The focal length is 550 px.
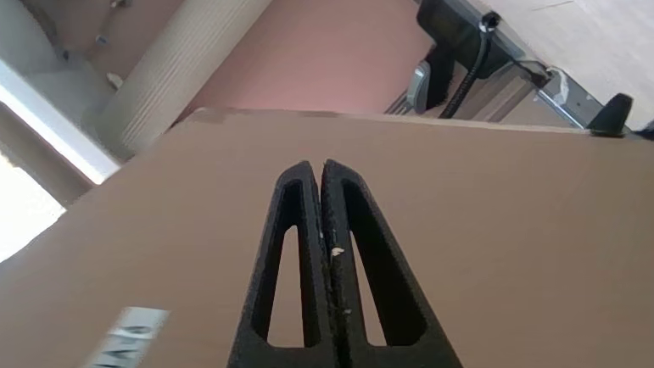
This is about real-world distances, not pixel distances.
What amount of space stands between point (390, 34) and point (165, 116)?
0.632m

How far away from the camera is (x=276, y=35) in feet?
4.815

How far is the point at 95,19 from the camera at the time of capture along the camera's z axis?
146.6 cm

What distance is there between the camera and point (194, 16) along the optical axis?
47.95 inches

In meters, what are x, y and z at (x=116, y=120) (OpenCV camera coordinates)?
(-0.490, -0.147, 1.228)

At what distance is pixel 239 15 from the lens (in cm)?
124.4

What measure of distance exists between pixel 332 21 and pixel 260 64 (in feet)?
0.730

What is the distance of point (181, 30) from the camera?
1.220 meters

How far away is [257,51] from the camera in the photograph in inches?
57.89

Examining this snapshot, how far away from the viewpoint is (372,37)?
147.3 cm

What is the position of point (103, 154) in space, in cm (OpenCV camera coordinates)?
(-45.4, -6.0, 106.9)

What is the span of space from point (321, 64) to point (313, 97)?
0.091 m

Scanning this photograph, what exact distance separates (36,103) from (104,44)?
1.570 feet

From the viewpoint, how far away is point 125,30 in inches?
57.85

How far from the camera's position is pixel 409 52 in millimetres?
1478

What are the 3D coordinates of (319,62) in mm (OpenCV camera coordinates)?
(-25, -325, 1474)
